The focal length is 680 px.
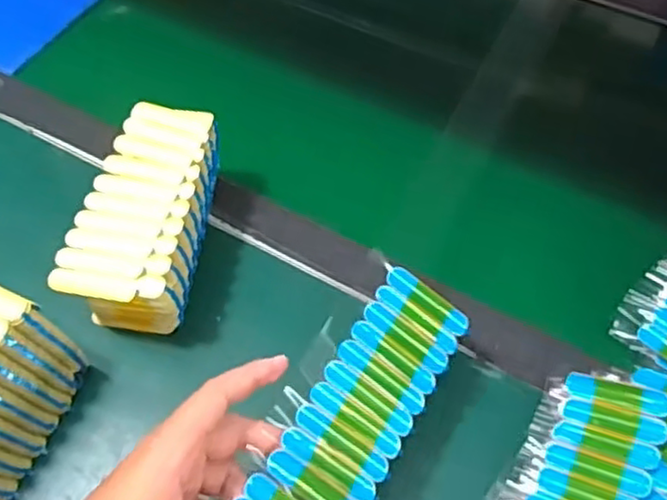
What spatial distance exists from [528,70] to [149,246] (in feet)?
1.98

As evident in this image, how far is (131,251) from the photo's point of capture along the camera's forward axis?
1.523ft

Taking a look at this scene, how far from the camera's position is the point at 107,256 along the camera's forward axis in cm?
46.7

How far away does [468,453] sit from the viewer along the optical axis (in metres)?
0.47

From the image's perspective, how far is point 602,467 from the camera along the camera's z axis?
0.41 m

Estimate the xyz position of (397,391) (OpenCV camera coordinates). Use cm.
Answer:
(3.9, 8.6, 43.1)

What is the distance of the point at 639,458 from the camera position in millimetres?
397

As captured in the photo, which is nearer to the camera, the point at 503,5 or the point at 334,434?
the point at 334,434

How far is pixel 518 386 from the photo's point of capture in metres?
0.49

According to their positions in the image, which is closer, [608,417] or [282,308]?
[608,417]

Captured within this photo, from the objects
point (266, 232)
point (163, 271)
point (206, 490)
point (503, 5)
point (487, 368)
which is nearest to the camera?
point (206, 490)

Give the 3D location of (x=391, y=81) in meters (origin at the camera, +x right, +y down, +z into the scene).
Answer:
(0.097, -0.285, 1.132)

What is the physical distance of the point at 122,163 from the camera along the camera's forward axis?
50.7 centimetres

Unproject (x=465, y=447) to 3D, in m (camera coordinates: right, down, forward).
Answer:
(0.089, 0.131, 0.473)

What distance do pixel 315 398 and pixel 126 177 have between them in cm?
21.8

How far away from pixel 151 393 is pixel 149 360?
0.079 ft

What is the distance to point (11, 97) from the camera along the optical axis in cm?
64.2

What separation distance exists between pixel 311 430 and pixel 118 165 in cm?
24.5

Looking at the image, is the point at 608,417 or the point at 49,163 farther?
the point at 49,163

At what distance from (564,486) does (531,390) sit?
0.09 meters

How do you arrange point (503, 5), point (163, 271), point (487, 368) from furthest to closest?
point (503, 5), point (487, 368), point (163, 271)

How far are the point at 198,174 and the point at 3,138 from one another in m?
0.23

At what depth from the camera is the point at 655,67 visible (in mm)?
846
